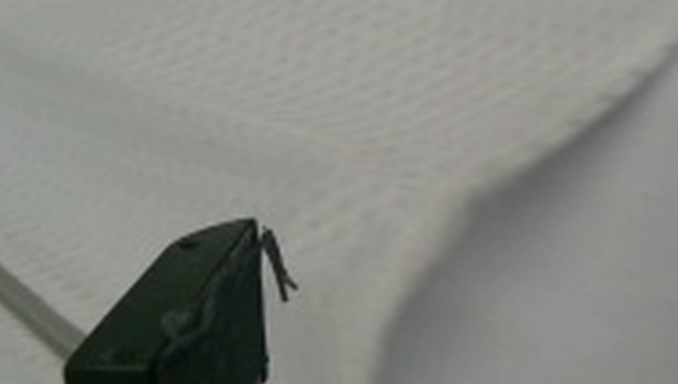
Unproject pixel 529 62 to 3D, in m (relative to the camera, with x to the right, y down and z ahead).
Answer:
(0.052, -0.035, 0.210)

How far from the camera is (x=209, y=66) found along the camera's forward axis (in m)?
0.261

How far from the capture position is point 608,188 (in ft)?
0.581

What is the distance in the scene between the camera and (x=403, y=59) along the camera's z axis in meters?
0.231

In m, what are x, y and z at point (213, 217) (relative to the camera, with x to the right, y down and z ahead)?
(-0.034, 0.007, 0.221)

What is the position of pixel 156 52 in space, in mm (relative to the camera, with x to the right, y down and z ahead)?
(-60, -47, 275)

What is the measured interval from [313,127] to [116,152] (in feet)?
0.216

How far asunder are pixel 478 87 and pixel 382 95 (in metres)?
0.028

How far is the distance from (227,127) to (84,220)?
0.163 ft

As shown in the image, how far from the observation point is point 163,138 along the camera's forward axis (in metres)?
0.247

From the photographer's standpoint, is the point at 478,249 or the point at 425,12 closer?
the point at 478,249

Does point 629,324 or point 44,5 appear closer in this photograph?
point 629,324

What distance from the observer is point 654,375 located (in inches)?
5.87

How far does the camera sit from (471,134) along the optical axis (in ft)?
0.666

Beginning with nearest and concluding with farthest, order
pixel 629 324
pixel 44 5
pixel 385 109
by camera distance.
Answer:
pixel 629 324, pixel 385 109, pixel 44 5

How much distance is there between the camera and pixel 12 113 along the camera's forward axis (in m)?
0.283

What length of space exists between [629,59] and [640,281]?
66mm

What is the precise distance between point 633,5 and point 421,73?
61mm

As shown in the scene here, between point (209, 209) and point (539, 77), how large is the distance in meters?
0.097

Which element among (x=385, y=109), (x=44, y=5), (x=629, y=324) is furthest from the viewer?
(x=44, y=5)

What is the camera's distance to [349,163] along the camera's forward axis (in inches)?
8.38

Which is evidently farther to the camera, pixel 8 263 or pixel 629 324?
pixel 8 263

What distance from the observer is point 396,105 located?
0.220 m
